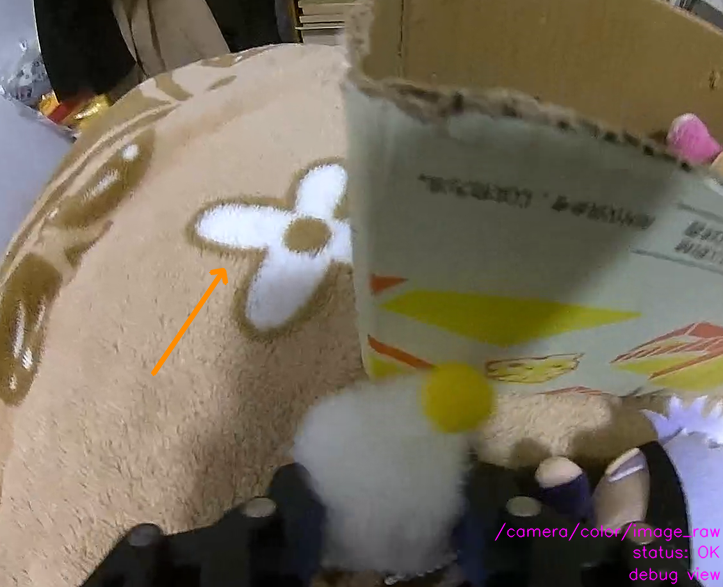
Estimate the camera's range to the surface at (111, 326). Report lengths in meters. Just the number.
0.156
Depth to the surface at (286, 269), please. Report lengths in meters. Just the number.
0.163
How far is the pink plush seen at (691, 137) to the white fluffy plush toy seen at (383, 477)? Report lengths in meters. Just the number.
0.204
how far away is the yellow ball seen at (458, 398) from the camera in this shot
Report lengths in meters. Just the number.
0.100
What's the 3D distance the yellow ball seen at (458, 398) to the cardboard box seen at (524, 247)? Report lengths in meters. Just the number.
0.055
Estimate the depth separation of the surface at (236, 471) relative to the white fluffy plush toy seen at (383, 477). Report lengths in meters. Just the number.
0.034
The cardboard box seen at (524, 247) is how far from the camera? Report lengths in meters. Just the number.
0.057
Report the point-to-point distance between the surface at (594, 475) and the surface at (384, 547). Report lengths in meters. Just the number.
0.086
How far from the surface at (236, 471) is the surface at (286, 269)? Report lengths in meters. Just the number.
0.083
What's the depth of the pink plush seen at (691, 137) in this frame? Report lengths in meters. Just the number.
0.132
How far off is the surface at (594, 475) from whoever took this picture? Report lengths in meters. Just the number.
0.114
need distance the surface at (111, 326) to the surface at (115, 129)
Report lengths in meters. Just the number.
0.211
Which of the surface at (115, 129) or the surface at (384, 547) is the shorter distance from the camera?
surface at (384, 547)
